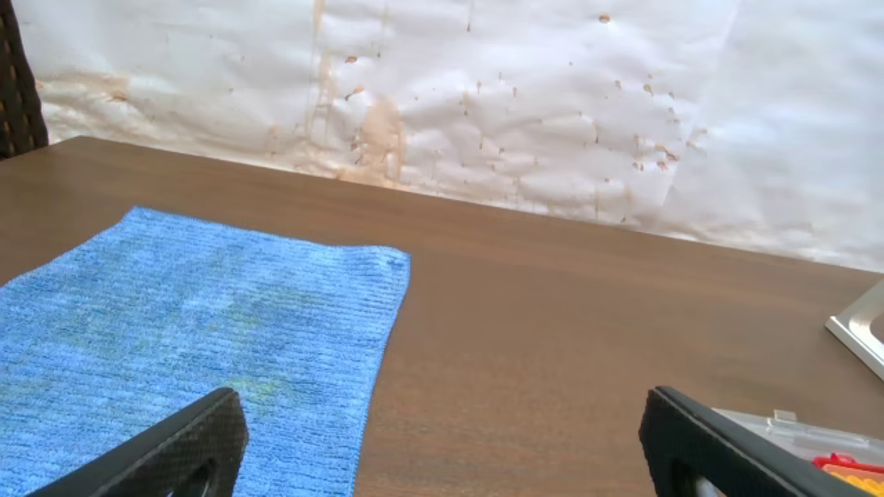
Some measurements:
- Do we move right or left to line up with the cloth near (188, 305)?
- Left
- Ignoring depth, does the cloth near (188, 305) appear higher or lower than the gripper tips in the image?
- Higher
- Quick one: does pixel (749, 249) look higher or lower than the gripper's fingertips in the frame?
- Higher
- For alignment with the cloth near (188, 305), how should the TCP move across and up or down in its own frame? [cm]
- Left: 21.2cm and down: 12.7cm
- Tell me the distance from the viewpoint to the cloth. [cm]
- About 36.0cm
